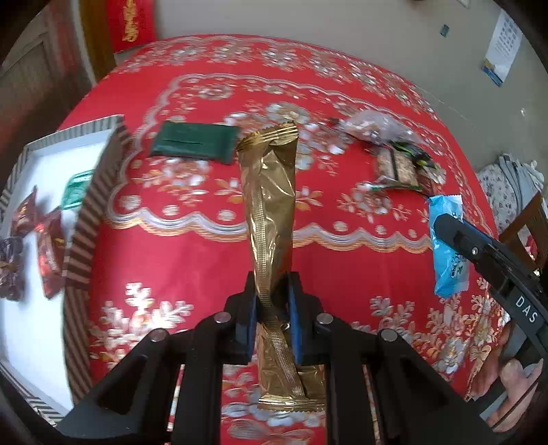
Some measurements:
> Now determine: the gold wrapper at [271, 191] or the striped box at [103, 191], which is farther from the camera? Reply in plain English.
It's the striped box.
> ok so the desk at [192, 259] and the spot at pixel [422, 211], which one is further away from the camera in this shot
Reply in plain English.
The spot at pixel [422, 211] is farther.
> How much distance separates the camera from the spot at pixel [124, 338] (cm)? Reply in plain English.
The depth is 11.7 centimeters.
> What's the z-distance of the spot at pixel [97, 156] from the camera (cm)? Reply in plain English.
Estimated at 16.6 centimeters.
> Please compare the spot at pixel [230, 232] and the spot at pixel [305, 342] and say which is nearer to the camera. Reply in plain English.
The spot at pixel [305, 342], by the look of it.
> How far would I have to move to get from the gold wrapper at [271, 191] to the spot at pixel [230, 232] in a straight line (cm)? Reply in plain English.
Around 7.6 centimeters, point to point.
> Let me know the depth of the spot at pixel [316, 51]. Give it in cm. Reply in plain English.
The spot at pixel [316, 51] sits about 39.4 centimeters away.
